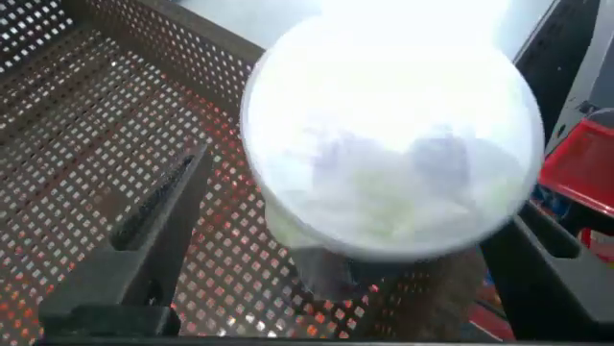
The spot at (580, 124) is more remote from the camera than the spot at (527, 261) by 8.1 cm.
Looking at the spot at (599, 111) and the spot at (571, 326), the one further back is the spot at (599, 111).
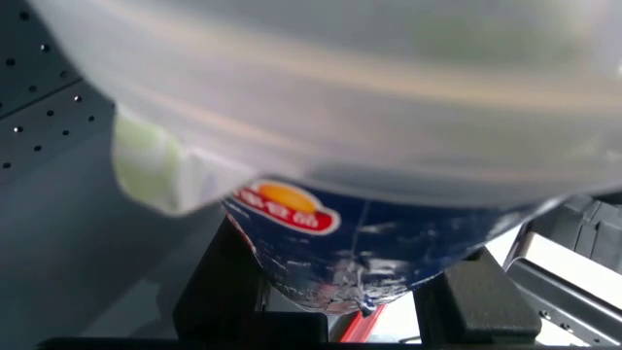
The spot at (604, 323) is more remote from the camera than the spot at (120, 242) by 10.8 cm.
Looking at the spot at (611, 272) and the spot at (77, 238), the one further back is the spot at (611, 272).
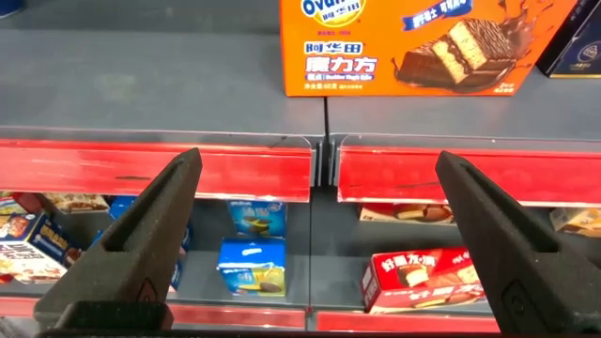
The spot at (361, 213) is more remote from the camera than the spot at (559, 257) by 49.3 cm.
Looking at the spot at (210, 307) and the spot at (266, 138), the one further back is the spot at (210, 307).
